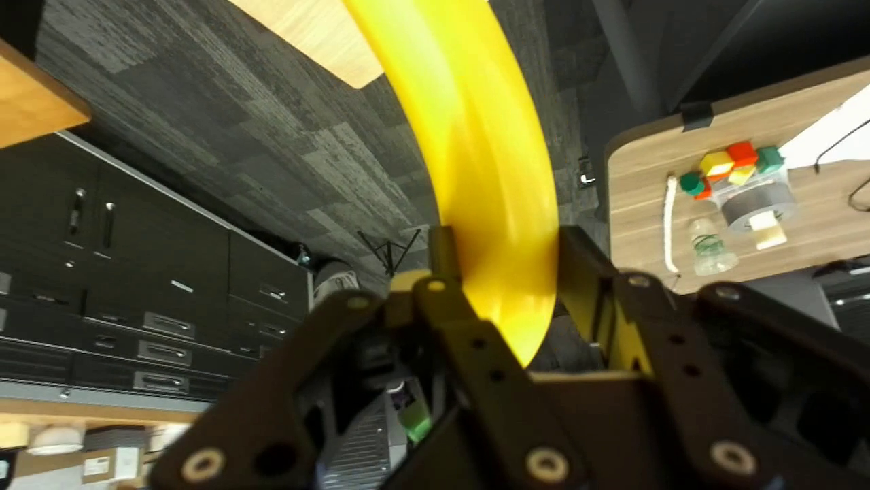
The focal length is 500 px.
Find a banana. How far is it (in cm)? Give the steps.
Position in the image: (469, 137)
Edge pixels: (432, 183), (544, 138)
Span in pixels = √((544 − 432)² + (183 − 138)²) = 121 px
Actual span ≈ 3.5 cm
Depth = focal length × actual span / span in pixels = 500 × 3.5 / 121 = 14.5 cm
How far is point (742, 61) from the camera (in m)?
1.117
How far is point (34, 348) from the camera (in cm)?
120.1
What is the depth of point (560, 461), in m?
0.068
